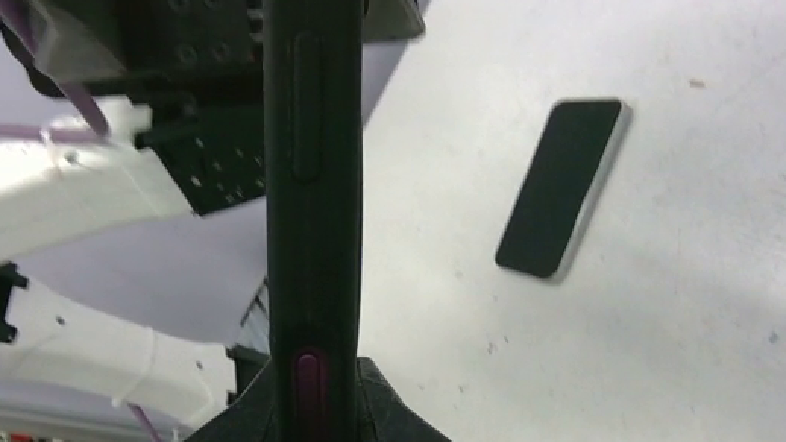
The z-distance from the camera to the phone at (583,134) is 0.456 m.
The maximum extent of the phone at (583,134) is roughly 0.143 m.
